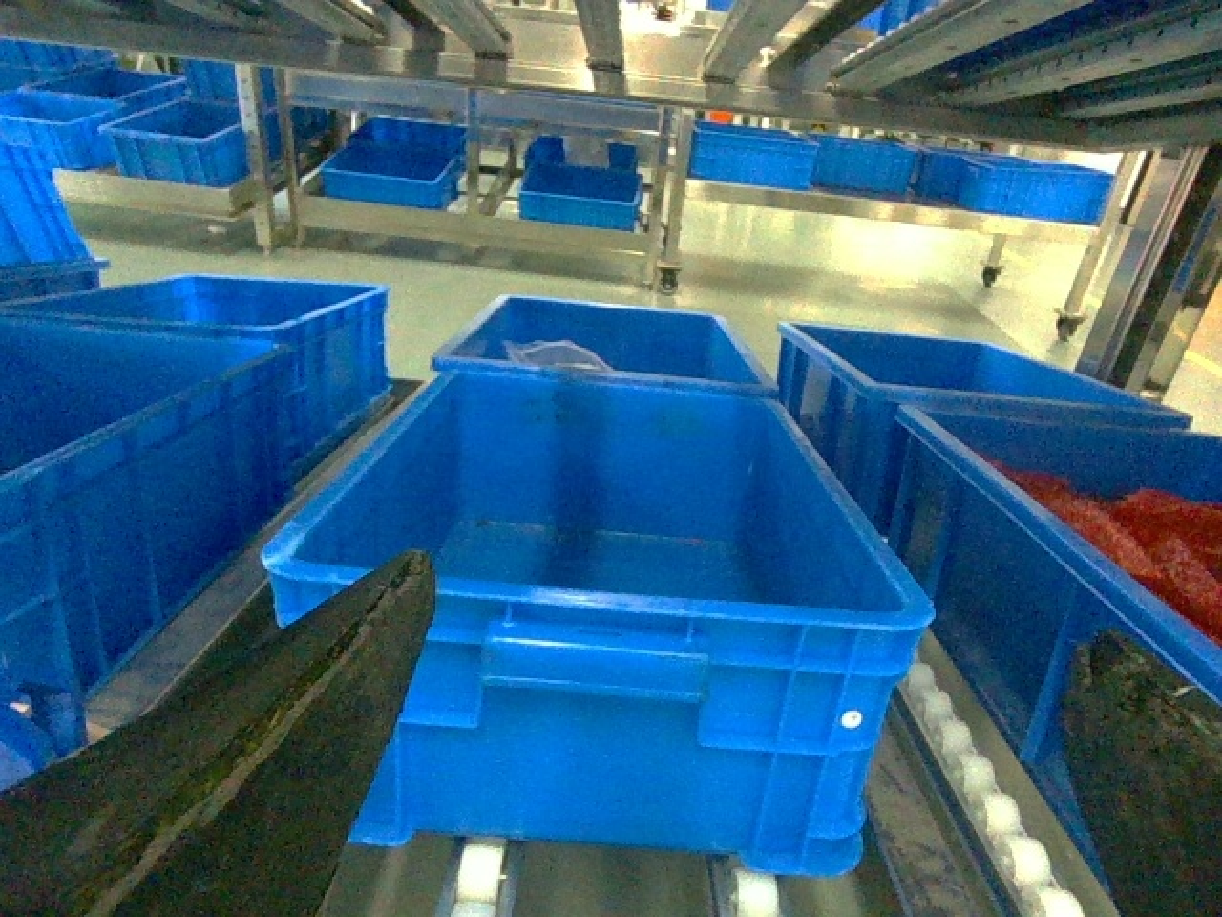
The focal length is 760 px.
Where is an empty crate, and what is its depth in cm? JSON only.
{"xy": [613, 554], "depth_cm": 75.1}
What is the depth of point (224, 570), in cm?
62.7
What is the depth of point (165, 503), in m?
0.542
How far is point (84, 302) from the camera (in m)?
0.885
